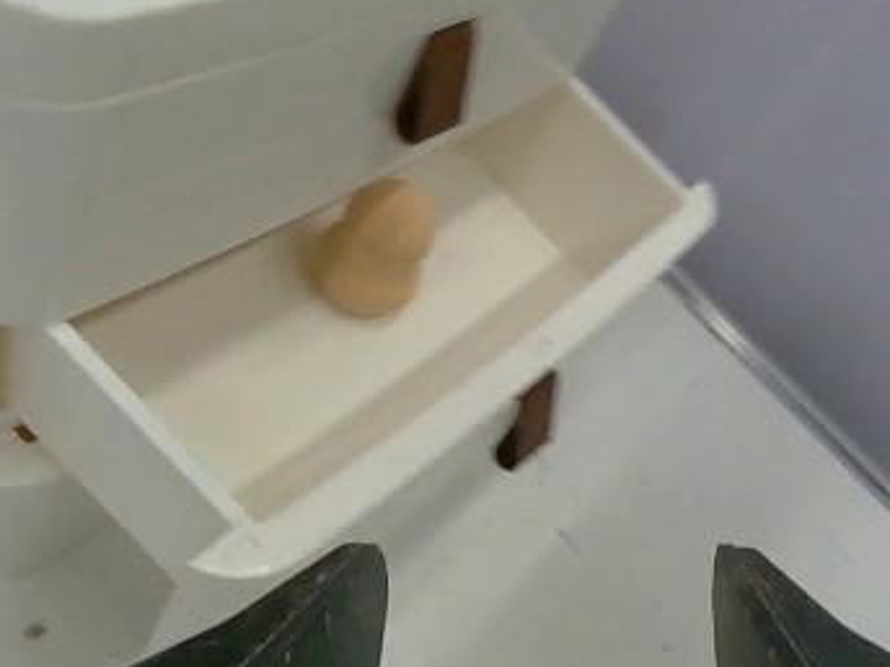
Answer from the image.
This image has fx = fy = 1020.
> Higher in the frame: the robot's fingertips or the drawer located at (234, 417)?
the drawer located at (234, 417)
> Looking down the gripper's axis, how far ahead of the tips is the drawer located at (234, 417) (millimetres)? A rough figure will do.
143
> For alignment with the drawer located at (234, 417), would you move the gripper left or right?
left
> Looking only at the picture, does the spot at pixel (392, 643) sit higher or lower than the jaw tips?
lower
